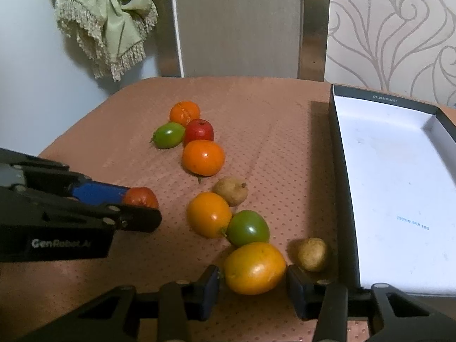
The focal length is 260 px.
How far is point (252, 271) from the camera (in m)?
0.15
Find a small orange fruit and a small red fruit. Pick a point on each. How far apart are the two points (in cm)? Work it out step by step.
Small orange fruit: pixel (209, 215), depth ≈ 18.1 cm
Small red fruit: pixel (199, 129), depth ≈ 26.2 cm
Offset in the image plane ≈ 9.2 cm
Depth offset = 26.2 − 18.1 = 8.1 cm
Straight-line distance = √(offset in the image plane² + depth offset²) = √(9.2² + 8.1²) = 12.3 cm
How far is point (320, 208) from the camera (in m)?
0.21
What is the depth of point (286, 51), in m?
0.49
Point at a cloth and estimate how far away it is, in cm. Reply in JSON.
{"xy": [109, 24], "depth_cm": 38.2}
